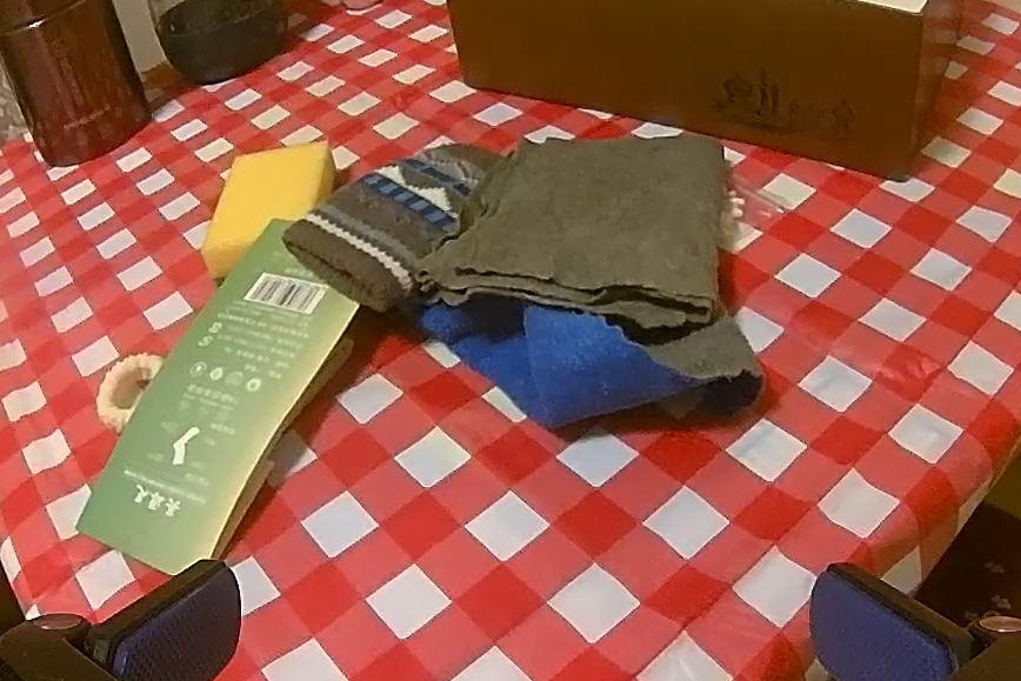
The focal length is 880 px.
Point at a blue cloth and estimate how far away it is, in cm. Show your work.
Position in the image: (574, 364)
Edge pixels: (582, 425), (592, 312)
Apparent size = √((592 - 582)² + (425 - 312)²) = 113 px
Physical size ≈ 5.0 cm
Depth = focal length · physical size / apparent size = 880 · 5.0 / 113 = 38.9 cm
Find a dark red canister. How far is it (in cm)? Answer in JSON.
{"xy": [59, 58], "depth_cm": 61.8}
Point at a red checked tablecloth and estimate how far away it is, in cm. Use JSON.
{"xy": [527, 581], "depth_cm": 35.6}
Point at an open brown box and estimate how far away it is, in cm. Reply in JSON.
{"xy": [703, 17], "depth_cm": 49.7}
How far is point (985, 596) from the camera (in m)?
0.62
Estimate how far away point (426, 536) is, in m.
0.38
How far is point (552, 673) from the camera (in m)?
0.32
